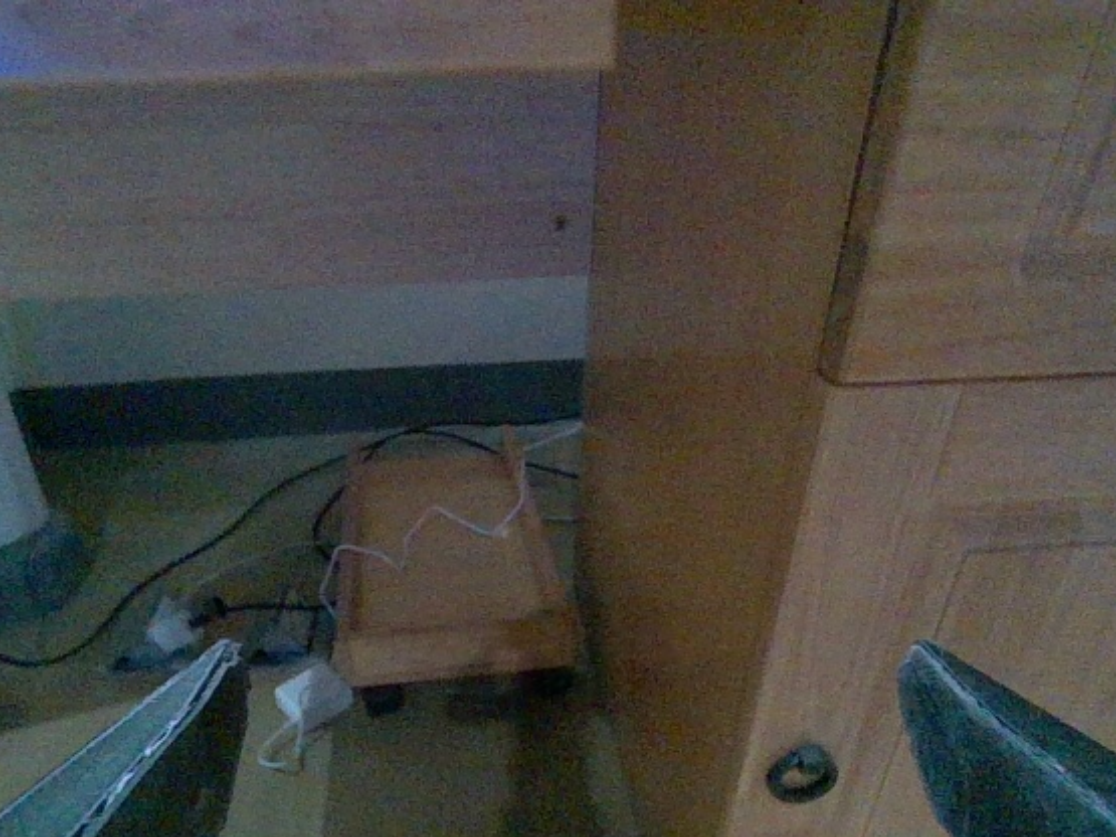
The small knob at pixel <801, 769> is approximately 0.040 m in width.
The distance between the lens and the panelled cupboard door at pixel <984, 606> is 0.414 m.
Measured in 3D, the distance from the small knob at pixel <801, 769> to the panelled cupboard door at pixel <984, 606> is 0.139 m.
